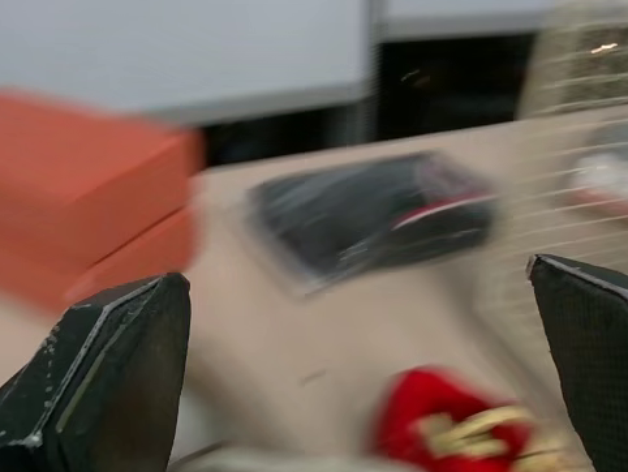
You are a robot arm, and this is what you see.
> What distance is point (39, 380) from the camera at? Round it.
6 cm
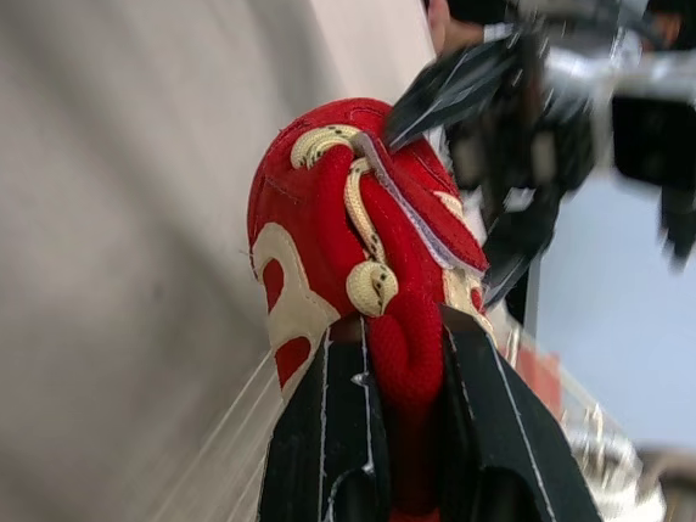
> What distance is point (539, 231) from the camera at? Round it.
21 cm
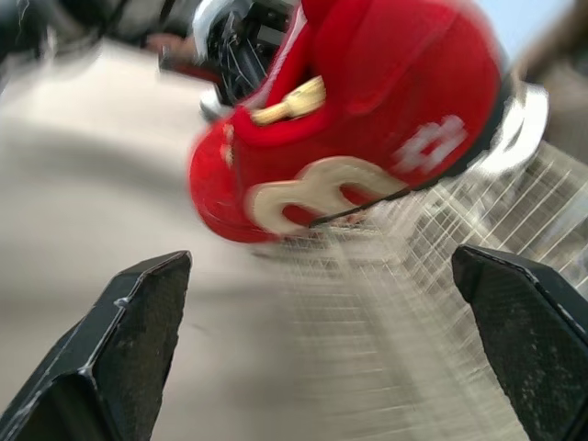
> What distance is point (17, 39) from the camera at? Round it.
28 cm
